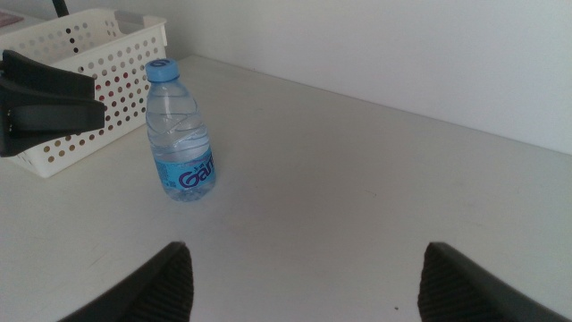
[request] need width of the bottle
A: 0.04 m
B: 0.06 m
[reply] B
[request] How distant is the dustbin at column 98, row 62 from the bottle at column 179, row 134?
A: 0.19 m
B: 0.13 m
C: 0.05 m
D: 0.08 m
[reply] A
[request] How far does the dustbin lie from the point of view of this shot?
A: 1.29 m
B: 0.53 m
C: 2.00 m
D: 0.83 m
[reply] B
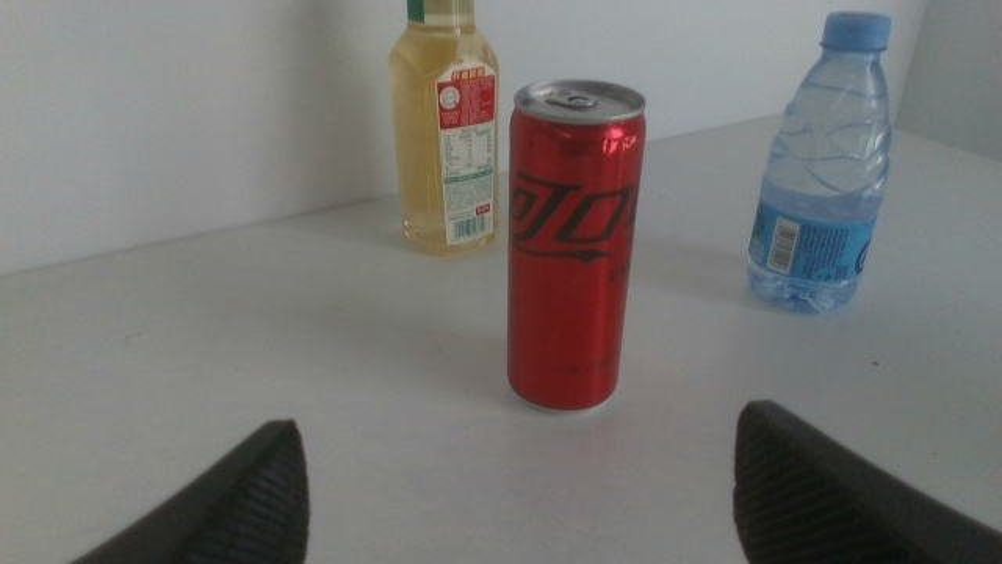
[request] need width of the red can
A: 0.05 m
B: 0.04 m
[reply] A
[request] How distant is the red can at column 572, row 243 from the juice bottle at column 443, row 133?
A: 0.18 m
B: 0.47 m
C: 0.29 m
[reply] A
[request] How far does the red can lie from the point of view of this shot?
A: 0.29 m
B: 1.20 m
C: 0.59 m
[reply] A
